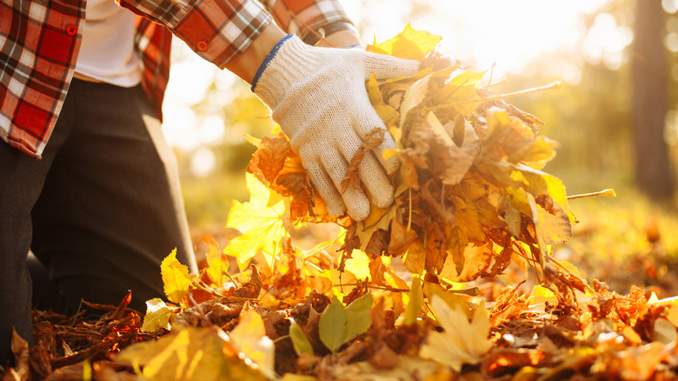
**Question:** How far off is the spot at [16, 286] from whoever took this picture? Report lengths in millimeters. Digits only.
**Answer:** 513

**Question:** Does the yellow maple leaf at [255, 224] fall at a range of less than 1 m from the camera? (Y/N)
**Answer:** Y

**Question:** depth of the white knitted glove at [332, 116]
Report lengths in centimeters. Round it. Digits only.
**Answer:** 55

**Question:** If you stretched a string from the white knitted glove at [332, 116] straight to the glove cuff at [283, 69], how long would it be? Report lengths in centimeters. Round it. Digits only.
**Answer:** 8

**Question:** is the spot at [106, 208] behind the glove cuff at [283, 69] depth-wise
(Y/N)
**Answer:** Y

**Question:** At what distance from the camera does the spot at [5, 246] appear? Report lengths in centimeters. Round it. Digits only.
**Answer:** 51

